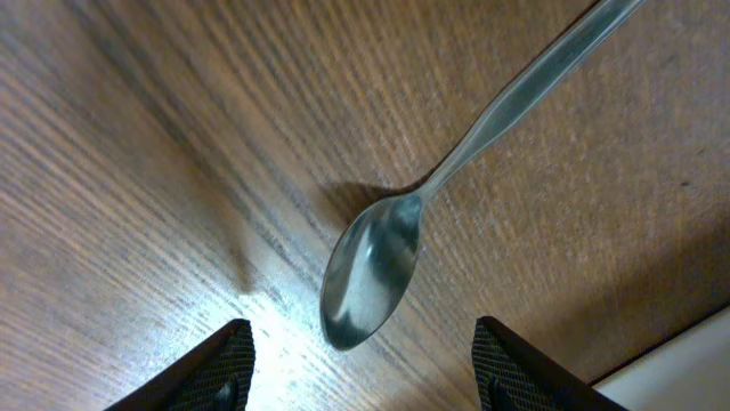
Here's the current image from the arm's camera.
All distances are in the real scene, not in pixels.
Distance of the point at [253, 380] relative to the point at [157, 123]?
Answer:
About 0.086 m
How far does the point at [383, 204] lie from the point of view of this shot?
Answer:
About 0.096 m
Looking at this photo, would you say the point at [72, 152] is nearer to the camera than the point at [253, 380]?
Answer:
Yes
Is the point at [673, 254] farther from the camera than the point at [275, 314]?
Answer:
Yes
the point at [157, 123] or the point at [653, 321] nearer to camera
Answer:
The point at [157, 123]
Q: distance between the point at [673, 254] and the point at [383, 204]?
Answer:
About 0.128 m
